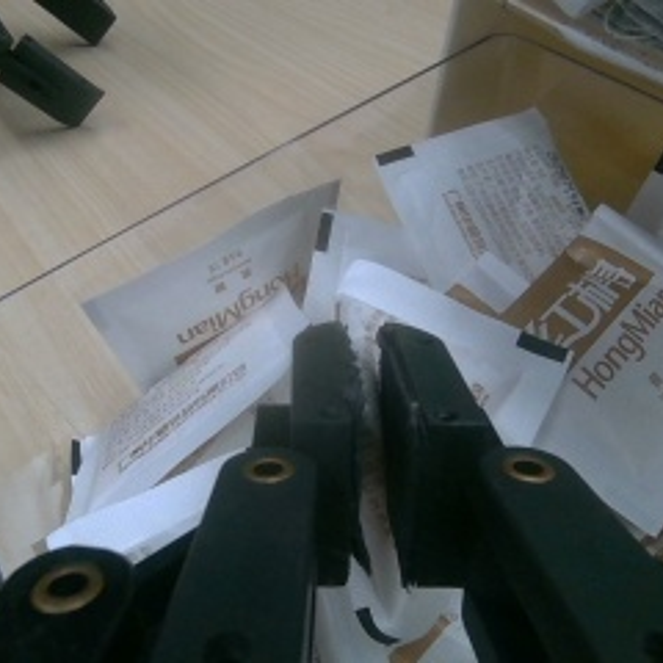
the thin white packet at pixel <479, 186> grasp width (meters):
0.045
